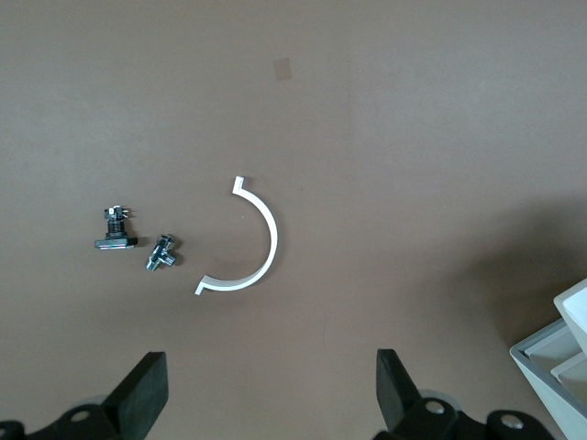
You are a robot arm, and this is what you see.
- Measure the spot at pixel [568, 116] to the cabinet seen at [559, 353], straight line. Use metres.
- approximately 0.354 m
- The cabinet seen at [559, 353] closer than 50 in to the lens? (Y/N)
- Y
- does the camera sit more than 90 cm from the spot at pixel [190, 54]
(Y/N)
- N
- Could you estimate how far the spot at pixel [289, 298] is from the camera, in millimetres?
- approximately 564 mm
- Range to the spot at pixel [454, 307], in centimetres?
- approximately 56.2 cm
